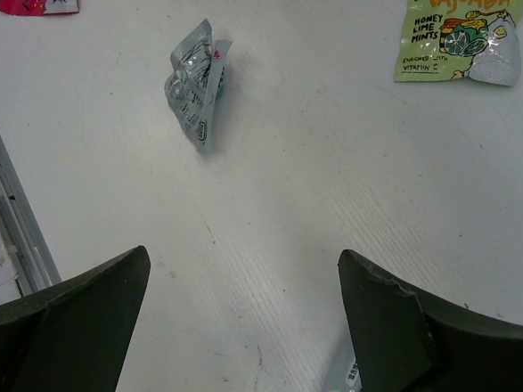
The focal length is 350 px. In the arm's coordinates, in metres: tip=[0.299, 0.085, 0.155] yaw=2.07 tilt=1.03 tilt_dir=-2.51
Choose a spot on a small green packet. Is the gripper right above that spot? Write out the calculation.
Small green packet: at (454, 39)
Spot straight below the gripper: (287, 261)
Error right in the picture ≈ 0.132 m
Error up in the picture ≈ 0.166 m
Picture right, in the arm's axes = (cos(yaw), sin(yaw)) = (cos(2.07), sin(2.07)) = (-0.479, 0.878)
Picture up, in the arm's axes = (-sin(yaw), cos(yaw)) = (-0.878, -0.479)
Move = error right × picture right + error up × picture up = 0.132 × (-0.479, 0.878) + 0.166 × (-0.878, -0.479) = (-0.209, 0.036) m
New position = tip + move = (0.299, 0.085) + (-0.209, 0.036) = (0.090, 0.121) m
Length of the move = √((-0.209)² + 0.036²) = 0.212 m
Lined up (within 0.02 m)? 0.212 ≥ 0.02, so no
